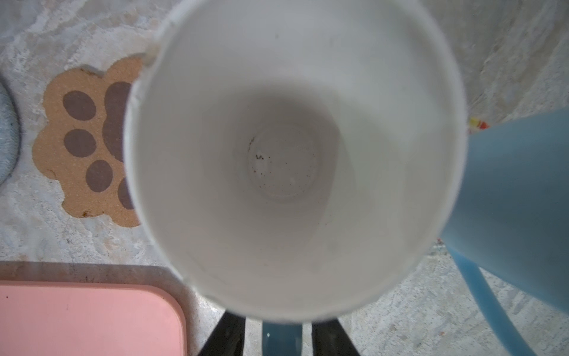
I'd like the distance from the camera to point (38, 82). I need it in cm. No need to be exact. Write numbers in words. sixteen centimetres
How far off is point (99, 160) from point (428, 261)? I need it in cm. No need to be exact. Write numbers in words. twenty-eight centimetres
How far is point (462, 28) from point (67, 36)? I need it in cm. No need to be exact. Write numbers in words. thirty centimetres
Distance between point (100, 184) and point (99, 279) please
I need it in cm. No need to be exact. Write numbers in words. eight centimetres
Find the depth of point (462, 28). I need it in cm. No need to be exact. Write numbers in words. fifteen centimetres
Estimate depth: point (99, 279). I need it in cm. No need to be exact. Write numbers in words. seventeen centimetres
